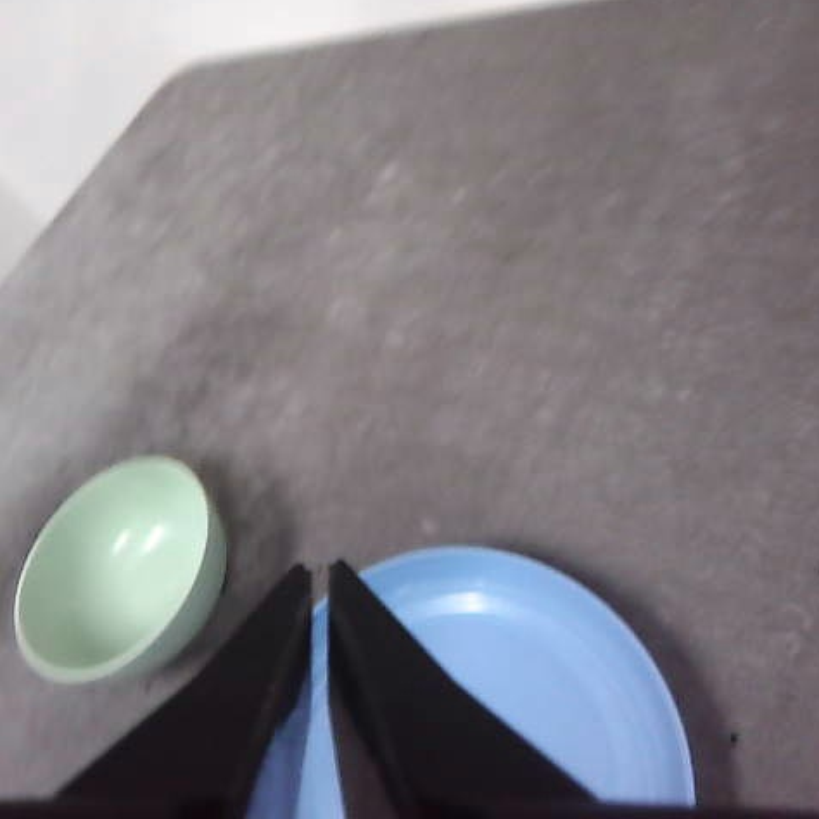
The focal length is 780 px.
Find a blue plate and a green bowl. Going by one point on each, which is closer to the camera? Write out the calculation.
Blue plate: at (527, 683), depth ≈ 35.3 cm
Green bowl: at (121, 569), depth ≈ 50.8 cm
Compare the depths: 35.3 < 50.8
Closer to the camera: blue plate
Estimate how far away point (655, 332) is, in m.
0.432
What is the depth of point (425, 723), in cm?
7.7
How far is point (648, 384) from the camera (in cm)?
41.6
